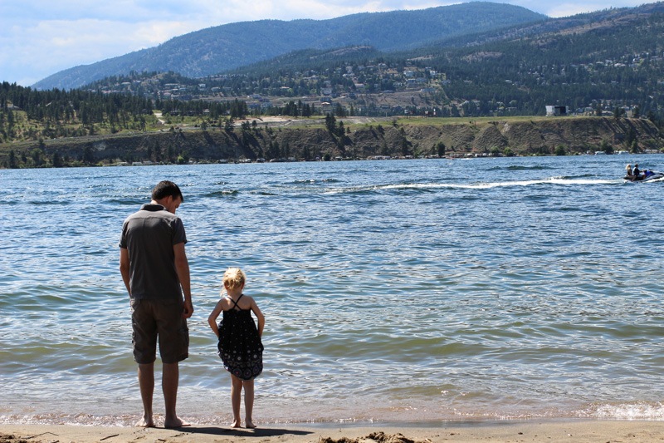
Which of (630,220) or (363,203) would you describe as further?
(363,203)

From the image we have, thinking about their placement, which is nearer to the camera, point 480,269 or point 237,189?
point 480,269

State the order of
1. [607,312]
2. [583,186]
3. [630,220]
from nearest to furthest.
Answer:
[607,312], [630,220], [583,186]

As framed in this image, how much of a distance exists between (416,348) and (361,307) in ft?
11.0

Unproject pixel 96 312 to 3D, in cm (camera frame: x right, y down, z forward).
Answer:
(-507, 195, 1611)

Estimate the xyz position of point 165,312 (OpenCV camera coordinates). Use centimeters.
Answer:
(-202, 111, 906)

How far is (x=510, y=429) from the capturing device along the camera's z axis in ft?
29.5

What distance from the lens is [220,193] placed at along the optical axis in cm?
6128

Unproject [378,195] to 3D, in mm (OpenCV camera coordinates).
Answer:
(3355, -1874, 54469)

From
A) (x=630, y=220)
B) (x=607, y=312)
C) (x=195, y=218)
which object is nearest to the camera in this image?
(x=607, y=312)

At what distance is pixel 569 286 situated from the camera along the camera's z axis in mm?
17859

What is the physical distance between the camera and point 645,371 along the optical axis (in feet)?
37.4

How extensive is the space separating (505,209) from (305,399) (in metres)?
31.8

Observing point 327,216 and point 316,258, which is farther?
point 327,216

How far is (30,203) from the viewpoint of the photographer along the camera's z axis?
56.2 meters

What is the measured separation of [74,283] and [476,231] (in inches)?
656

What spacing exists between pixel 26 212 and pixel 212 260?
93.9 feet

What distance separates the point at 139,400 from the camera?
10672mm

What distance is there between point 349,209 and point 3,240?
19.4 meters

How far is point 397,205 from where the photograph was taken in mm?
45531

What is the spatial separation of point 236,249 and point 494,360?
15172 mm

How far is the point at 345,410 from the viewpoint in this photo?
1003cm

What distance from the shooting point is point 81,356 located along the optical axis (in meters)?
12.8
